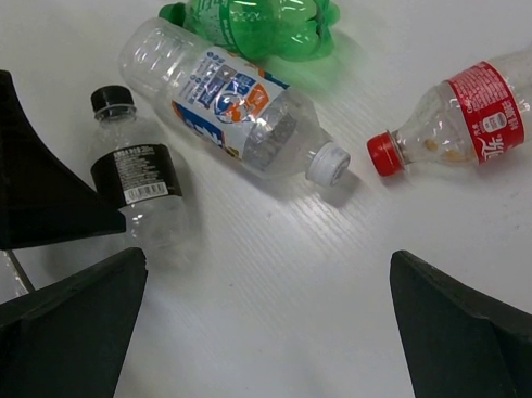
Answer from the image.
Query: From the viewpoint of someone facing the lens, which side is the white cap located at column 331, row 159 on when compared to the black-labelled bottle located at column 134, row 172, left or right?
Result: Left.
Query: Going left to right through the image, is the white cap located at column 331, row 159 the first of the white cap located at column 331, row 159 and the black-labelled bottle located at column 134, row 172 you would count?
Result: No.
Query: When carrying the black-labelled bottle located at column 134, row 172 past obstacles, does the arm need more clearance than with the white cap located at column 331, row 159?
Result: Yes.
